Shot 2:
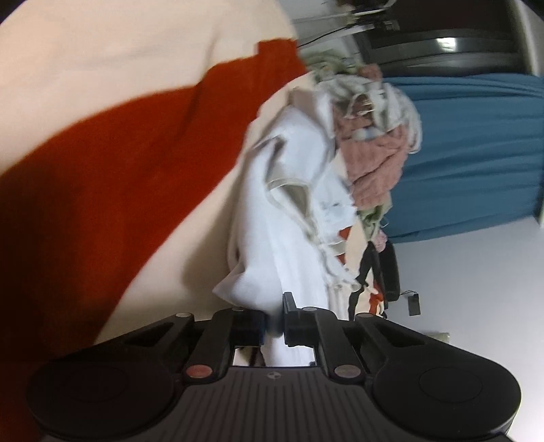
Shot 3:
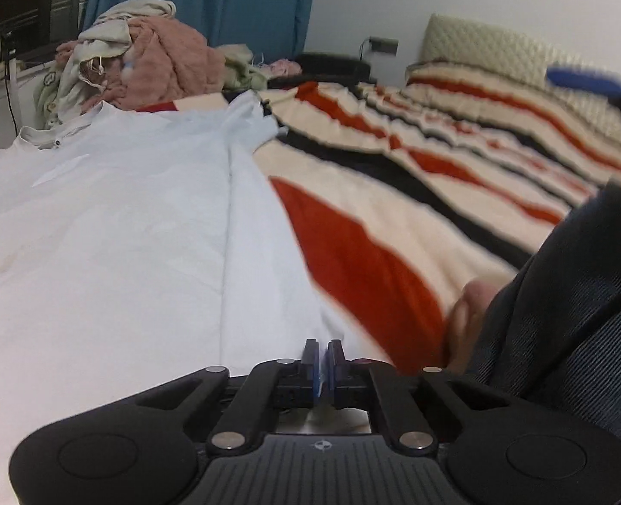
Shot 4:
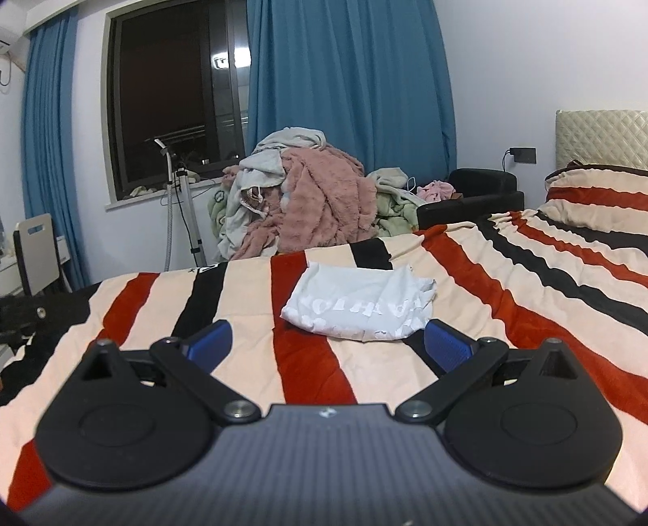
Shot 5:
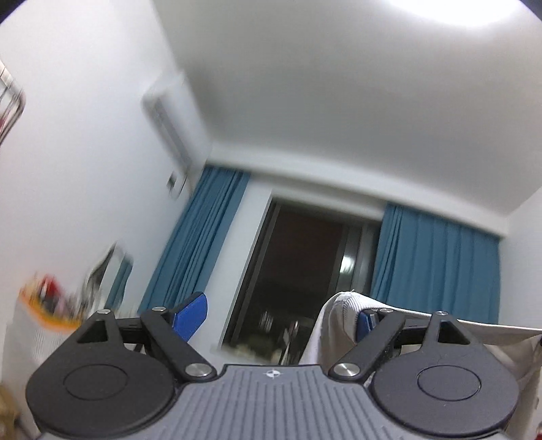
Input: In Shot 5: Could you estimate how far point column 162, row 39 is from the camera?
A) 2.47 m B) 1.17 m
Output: B) 1.17 m
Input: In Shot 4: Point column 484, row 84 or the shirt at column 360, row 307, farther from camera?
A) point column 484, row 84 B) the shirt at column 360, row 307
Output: A) point column 484, row 84
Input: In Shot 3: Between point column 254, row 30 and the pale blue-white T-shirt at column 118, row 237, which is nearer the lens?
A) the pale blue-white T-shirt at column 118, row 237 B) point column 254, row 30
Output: A) the pale blue-white T-shirt at column 118, row 237
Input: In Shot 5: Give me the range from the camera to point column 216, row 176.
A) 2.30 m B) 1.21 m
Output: A) 2.30 m
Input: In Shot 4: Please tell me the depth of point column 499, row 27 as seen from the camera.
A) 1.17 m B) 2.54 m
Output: A) 1.17 m
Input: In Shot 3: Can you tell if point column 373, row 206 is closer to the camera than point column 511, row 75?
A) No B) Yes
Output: B) Yes
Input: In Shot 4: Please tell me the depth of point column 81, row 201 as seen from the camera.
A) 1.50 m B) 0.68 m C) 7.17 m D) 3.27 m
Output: A) 1.50 m
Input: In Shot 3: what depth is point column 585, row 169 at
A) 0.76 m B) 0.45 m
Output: A) 0.76 m
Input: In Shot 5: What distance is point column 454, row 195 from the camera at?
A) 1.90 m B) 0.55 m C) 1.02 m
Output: A) 1.90 m
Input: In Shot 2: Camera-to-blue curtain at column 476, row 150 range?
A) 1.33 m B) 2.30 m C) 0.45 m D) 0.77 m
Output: A) 1.33 m
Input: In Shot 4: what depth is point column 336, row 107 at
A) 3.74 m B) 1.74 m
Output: B) 1.74 m
